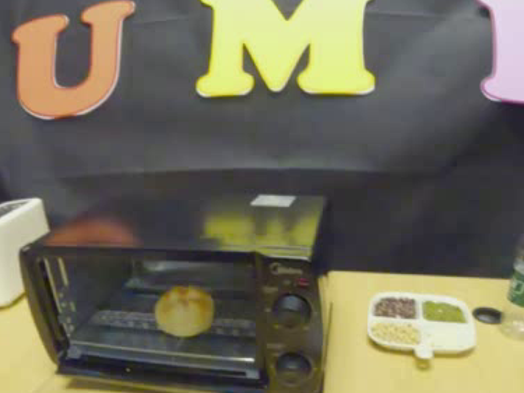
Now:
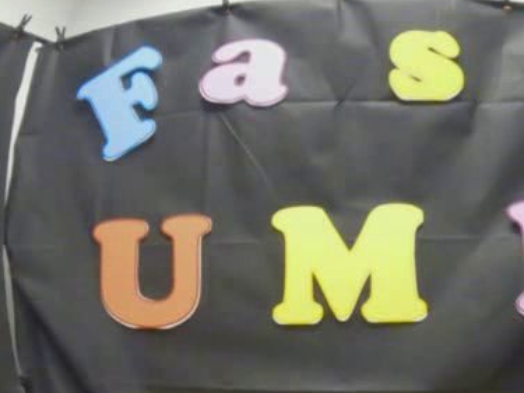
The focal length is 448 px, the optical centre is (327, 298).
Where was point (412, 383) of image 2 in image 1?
[357, 162]
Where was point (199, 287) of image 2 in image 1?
[117, 67]
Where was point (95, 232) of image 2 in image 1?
[14, 35]
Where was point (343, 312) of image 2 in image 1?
[276, 82]
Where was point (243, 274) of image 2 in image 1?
[167, 51]
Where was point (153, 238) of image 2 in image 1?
[72, 28]
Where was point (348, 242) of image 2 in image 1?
[286, 13]
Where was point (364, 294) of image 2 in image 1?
[301, 64]
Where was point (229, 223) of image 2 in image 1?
[154, 4]
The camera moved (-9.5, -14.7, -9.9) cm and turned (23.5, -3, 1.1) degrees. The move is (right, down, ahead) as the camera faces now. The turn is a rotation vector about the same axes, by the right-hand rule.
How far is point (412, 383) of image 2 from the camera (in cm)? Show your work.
Same point in image 1: (357, 162)
Lens distortion: too large to triangulate
Depth by eye ~ 96.5 cm
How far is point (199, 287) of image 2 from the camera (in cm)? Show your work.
Same point in image 1: (117, 67)
Lens distortion: too large to triangulate
Depth by eye ~ 100.3 cm
